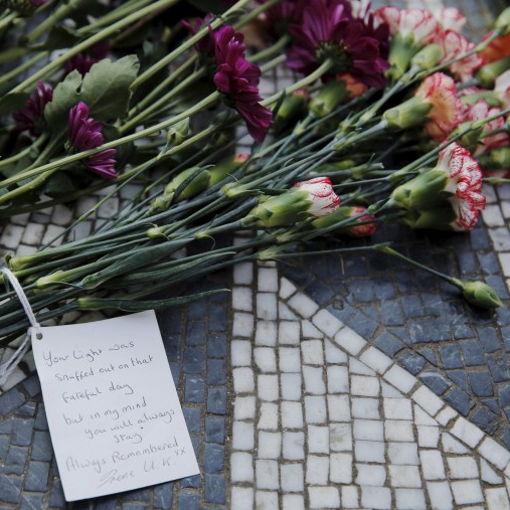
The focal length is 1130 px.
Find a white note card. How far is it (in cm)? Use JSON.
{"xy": [113, 405], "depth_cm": 64.5}
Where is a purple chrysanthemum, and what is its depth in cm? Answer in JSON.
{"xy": [239, 80], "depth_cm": 63.4}
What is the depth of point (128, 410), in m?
0.65
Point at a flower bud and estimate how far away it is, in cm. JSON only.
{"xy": [295, 204], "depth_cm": 62.3}
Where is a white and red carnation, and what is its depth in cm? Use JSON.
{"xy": [463, 185], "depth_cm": 64.2}
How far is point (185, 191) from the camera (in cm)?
66.4
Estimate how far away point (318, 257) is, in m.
0.71
